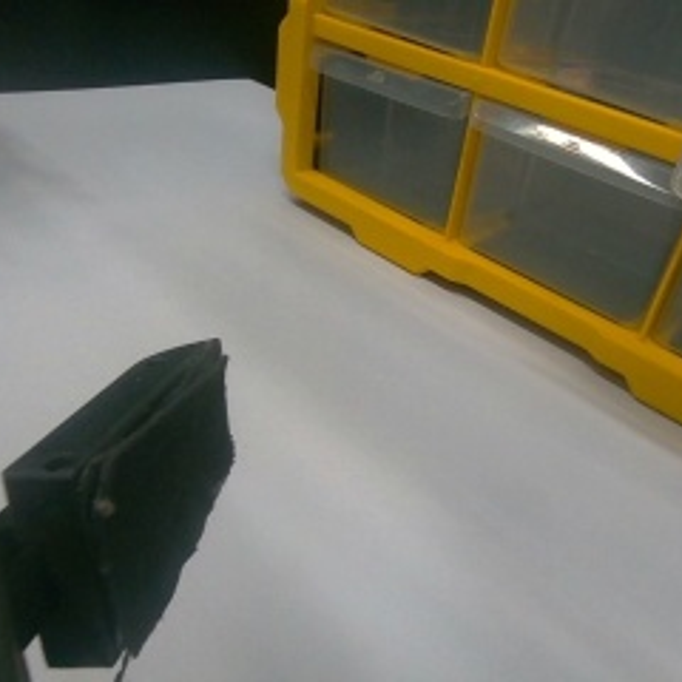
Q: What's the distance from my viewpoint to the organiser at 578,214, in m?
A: 0.301 m.
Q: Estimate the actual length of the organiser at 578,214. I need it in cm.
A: 10.8 cm.
